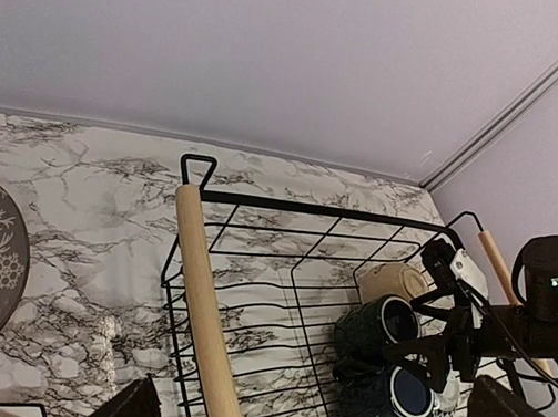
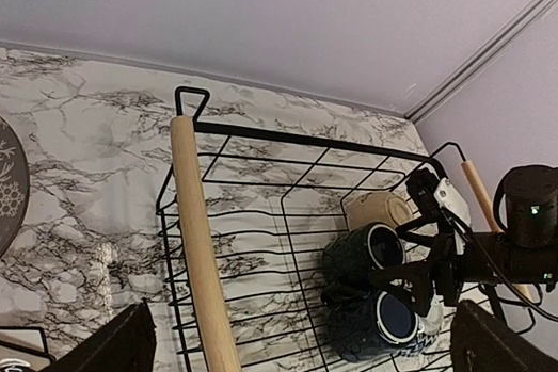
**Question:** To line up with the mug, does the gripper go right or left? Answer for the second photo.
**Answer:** right

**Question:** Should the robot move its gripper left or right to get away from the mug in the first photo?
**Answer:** left

